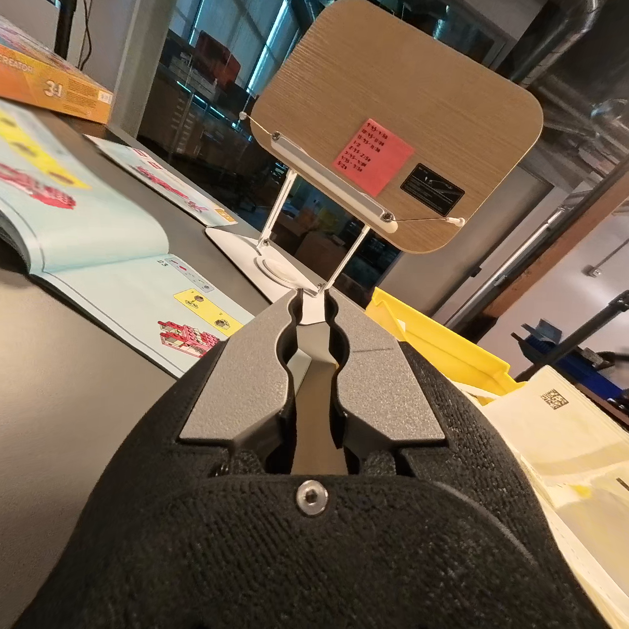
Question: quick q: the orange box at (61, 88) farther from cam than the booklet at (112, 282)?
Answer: Yes.

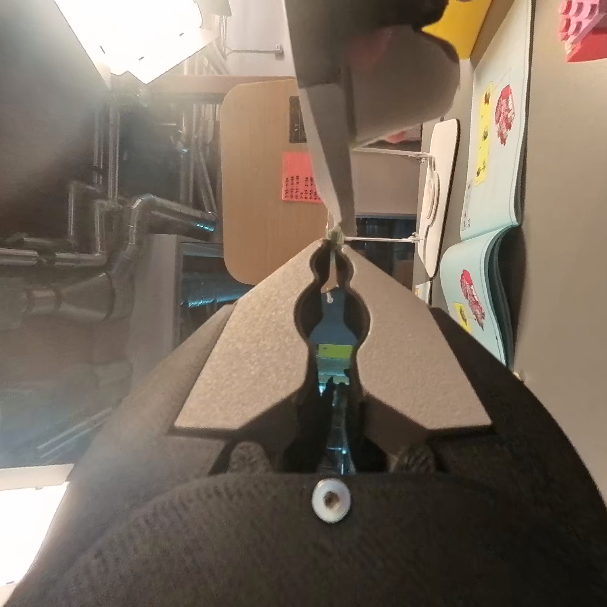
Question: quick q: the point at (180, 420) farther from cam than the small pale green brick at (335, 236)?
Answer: No.

